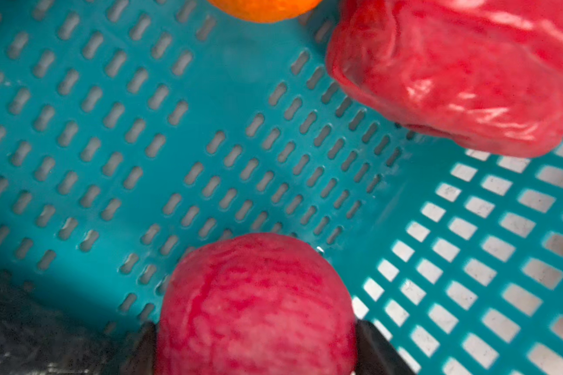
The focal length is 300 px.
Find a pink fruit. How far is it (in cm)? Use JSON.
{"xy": [255, 364], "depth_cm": 7.7}
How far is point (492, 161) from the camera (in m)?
0.121
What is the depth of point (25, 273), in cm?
11.5
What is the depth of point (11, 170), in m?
0.106
